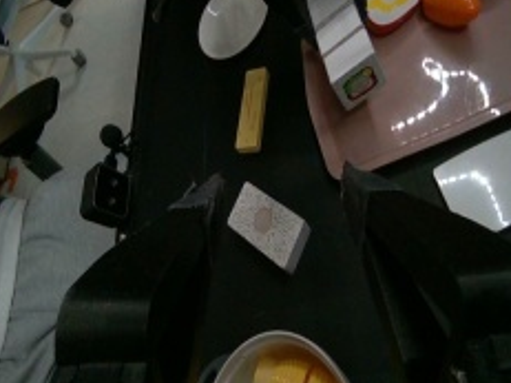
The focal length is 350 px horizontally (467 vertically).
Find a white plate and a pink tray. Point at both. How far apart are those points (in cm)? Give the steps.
White plate: pixel (501, 182), depth ≈ 27.1 cm
Pink tray: pixel (441, 85), depth ≈ 31.7 cm
Offset in the image plane ≈ 6.8 cm
Depth offset = 31.7 − 27.1 = 4.6 cm
Distance = √(offset in the image plane² + depth offset²) = √(6.8² + 4.6²) = 8.2 cm
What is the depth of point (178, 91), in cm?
47.2
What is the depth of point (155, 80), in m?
0.50
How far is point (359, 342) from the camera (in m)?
0.27
